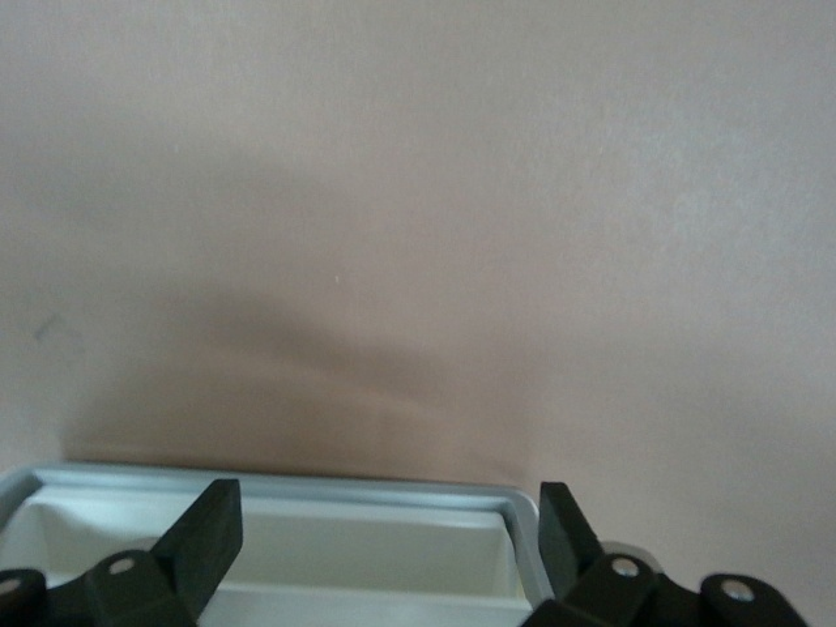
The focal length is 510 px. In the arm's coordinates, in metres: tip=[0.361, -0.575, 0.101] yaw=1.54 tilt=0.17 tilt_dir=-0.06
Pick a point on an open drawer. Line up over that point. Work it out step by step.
Open drawer: at (274, 494)
Spot straight below the gripper: (403, 383)
Gap right in the picture ≈ -0.071 m
Gap up in the picture ≈ -0.058 m
Picture right, in the arm's axes = (cos(yaw), sin(yaw)) = (cos(1.54), sin(1.54)) = (0.031, 1.000)
Picture up, in the arm's axes = (-sin(yaw), cos(yaw)) = (-1.000, 0.031)
Move = gap right · picture right + gap up · picture up = -0.071 · (0.031, 1.000) + (-0.058) · (-1.000, 0.031) = (0.056, -0.073) m
Target = tip + move = (0.361, -0.575) + (0.056, -0.073) = (0.417, -0.648) m
Length of the move = √(0.056² + (-0.073)²) = 0.092 m
Lined up before the move (within 0.02 m)? 0.092 ≥ 0.02, so no
